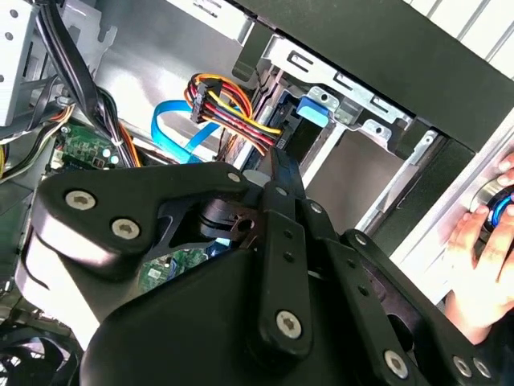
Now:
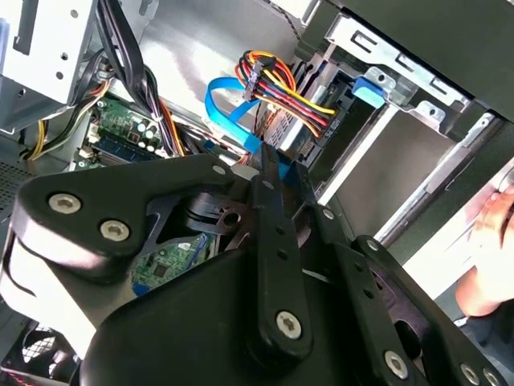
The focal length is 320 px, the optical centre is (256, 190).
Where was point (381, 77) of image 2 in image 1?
[324, 96]
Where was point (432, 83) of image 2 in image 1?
[372, 101]
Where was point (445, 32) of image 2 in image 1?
[378, 52]
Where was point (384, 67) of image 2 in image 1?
[324, 86]
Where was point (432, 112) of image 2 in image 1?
[378, 130]
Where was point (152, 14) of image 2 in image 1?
[110, 40]
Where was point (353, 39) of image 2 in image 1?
[290, 59]
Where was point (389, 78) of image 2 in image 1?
[331, 97]
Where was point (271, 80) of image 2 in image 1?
[216, 102]
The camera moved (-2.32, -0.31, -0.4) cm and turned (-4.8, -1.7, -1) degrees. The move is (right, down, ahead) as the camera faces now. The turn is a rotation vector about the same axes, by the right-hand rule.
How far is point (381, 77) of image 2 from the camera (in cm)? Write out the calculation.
In image 1: (324, 96)
Lens distortion: small
With the camera's turn undone = (324, 96) rotated by (4.8, 1.7, 1) degrees = (338, 67)
Disparity in x = 338 - 381 = -43 px
Pixels from centre = 338 - 256 = 82 px
Depth = (focal length * move right - pixels from centre * move ahead) / disparity = (320 * (-2.32) - 82 * (-0.4)) / (-43) = (-742.4 - (-32.8)) / (-43) = -709.6 / (-43) = 16.5 cm
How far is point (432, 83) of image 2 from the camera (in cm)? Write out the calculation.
In image 1: (372, 101)
Lens distortion: small
With the camera's turn undone = (372, 101) rotated by (4.8, 1.7, 1) degrees = (388, 72)
Disparity in x = 388 - 432 = -44 px
Pixels from centre = 388 - 256 = 132 px
Depth = (focal length * move right - pixels from centre * move ahead) / disparity = (320 * (-2.32) - 132 * (-0.4)) / (-44) = (-742.4 - (-52.8)) / (-44) = -689.6 / (-44) = 15.7 cm
